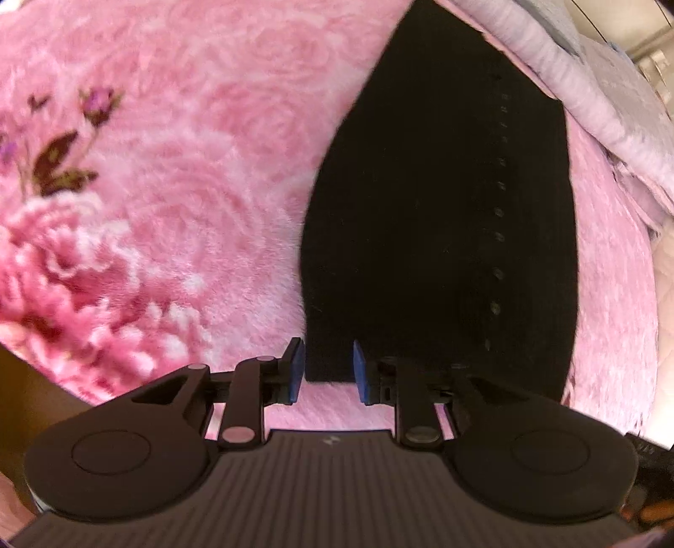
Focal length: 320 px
[request] depth from camera for the black garment at 438,219
(in m)
[reply] The z-distance from the camera to the black garment at 438,219 is 0.273 meters.
[request] Less than 0.35 meters from the camera: is that where the pink blanket at 190,190 is?
[reply] yes
[request] Say the depth of point 390,225. (in m)
[reply] The camera is separated from point 390,225 by 0.253 meters.
[request] From the camera's point of view, is point 275,183 more than 0.1 meters away?
[reply] yes
